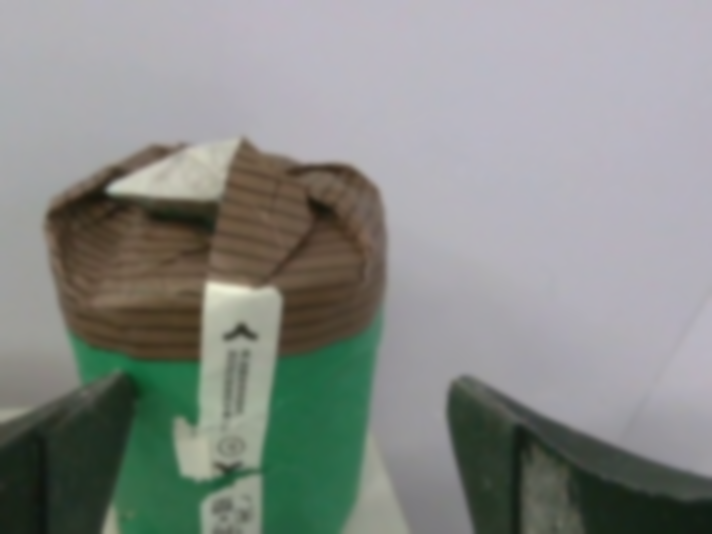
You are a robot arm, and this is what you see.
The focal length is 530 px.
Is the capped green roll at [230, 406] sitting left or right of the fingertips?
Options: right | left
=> left
